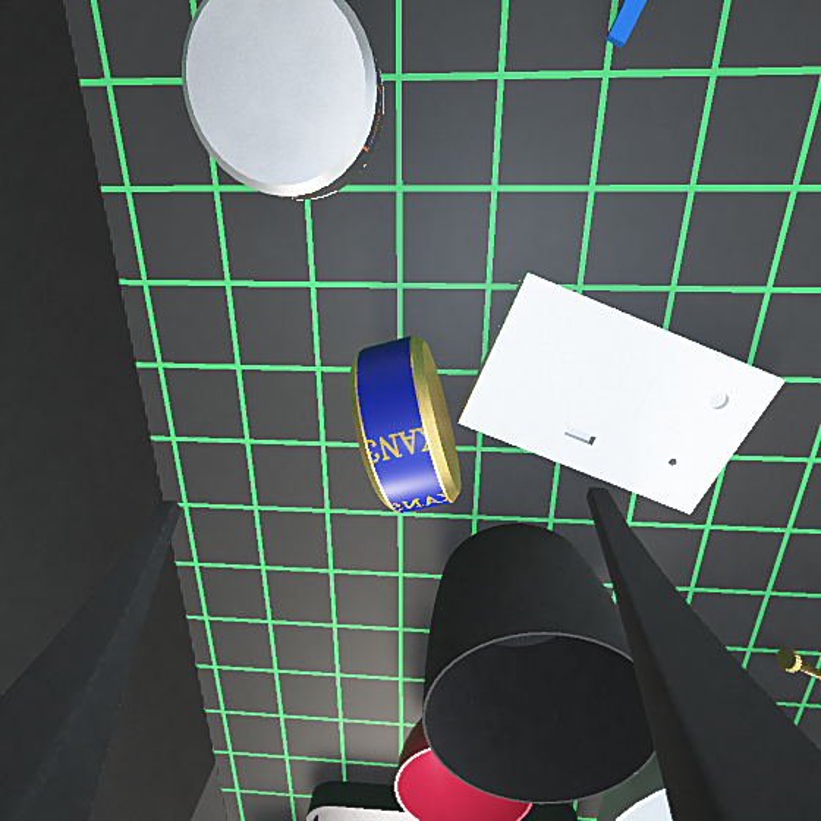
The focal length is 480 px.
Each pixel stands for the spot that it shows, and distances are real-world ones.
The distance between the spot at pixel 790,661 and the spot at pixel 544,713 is 0.17 meters.
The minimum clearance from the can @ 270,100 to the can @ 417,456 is 0.07 meters.
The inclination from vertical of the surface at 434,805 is 10°.
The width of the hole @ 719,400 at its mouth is 0.01 meters.
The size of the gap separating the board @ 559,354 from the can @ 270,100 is 0.10 meters.
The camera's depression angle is 69°.
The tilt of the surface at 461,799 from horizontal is 73°.
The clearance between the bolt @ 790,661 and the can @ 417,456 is 0.27 meters.
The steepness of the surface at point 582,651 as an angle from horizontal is 82°.
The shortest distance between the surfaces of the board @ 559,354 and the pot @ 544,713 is 0.05 meters.
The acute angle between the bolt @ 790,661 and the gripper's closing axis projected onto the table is 29°.
